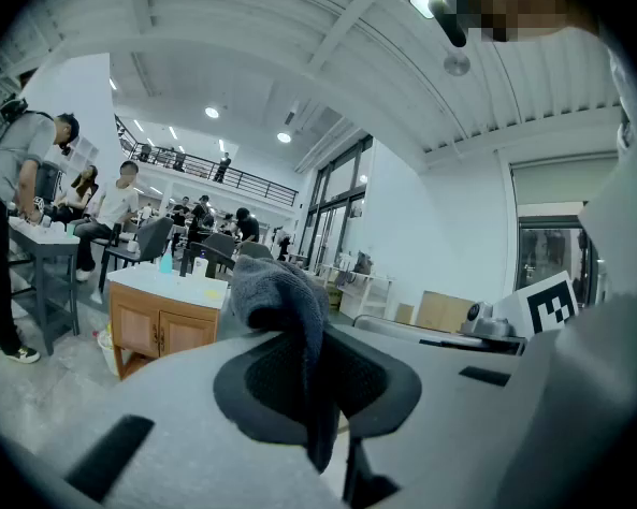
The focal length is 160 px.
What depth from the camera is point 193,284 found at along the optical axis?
800 millimetres

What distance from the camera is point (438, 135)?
154.3 cm

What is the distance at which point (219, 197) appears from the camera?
513.3cm

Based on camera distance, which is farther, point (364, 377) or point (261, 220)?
point (261, 220)

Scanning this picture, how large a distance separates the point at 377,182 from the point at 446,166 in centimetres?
134.5

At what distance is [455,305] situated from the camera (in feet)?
4.835

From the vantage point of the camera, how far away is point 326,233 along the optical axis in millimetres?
4778

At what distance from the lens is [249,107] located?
11.431 feet

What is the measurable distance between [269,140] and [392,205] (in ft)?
17.291

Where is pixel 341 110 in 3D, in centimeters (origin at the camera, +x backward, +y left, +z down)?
(-136.9, -26.1, -154.7)

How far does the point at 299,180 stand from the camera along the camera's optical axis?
257.47 inches

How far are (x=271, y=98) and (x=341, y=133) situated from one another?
2289mm

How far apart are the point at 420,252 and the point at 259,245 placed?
2.096 m

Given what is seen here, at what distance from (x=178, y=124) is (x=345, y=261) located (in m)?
7.119

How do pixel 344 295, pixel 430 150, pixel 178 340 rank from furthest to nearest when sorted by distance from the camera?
pixel 344 295
pixel 430 150
pixel 178 340

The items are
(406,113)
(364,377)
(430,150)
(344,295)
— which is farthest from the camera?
(344,295)

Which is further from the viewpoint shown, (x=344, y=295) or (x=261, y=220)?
(x=261, y=220)

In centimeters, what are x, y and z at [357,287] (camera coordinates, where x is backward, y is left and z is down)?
(-224.1, -54.2, 46.2)

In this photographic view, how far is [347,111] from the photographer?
1.374 meters

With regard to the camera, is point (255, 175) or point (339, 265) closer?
point (339, 265)

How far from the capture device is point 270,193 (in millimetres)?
6095

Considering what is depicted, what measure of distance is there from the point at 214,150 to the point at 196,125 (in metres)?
1.181

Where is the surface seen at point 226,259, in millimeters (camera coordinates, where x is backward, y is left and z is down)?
(-1186, 735, 46)
